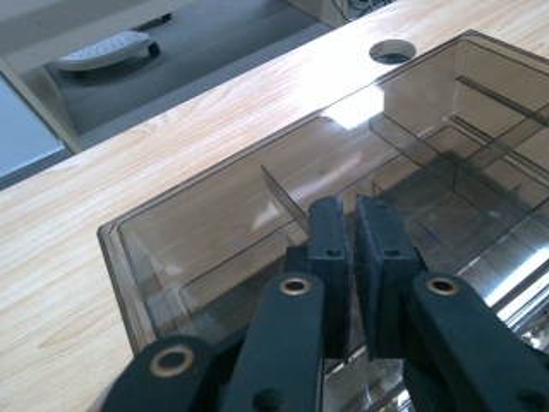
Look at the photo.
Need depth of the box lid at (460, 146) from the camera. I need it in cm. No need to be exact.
25cm
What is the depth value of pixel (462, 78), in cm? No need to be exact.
22cm
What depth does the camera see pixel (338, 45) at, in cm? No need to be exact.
41cm
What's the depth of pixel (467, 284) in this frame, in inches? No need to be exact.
3in
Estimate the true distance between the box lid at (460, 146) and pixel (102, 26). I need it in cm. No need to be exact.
121cm
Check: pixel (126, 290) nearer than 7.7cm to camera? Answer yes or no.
no
